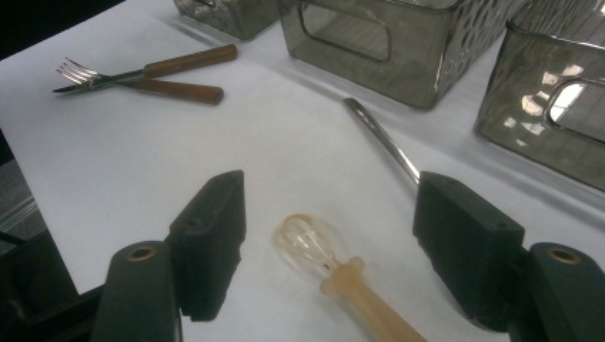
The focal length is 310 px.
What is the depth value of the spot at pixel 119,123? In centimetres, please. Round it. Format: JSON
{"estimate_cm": 28}
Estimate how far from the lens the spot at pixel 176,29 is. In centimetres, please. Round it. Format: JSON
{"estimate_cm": 38}
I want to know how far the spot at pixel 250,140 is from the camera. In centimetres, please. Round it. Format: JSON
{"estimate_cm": 24}
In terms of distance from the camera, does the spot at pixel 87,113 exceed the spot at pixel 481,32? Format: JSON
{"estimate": true}
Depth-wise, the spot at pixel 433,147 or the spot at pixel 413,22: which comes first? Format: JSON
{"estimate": "spot at pixel 413,22"}
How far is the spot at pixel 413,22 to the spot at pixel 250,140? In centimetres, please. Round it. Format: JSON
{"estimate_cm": 14}
